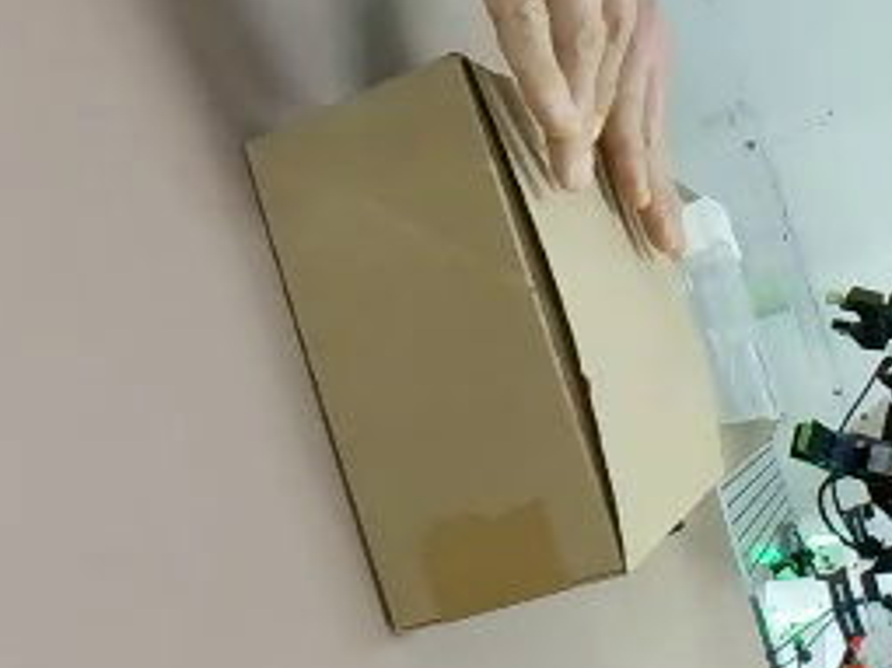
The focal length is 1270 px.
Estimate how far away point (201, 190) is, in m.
0.40
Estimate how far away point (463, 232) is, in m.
0.40
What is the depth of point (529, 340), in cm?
39.6
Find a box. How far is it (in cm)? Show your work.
Location: (505, 351)
Endpoints: (417, 72), (576, 583)
Span in pixels = √((576 - 417)² + (583 - 72)²) = 535 px
Actual span ≈ 17.3 cm
Distance from the camera = focal length × actual span / span in pixels = 1270 × 17.3 / 535 = 41.1 cm
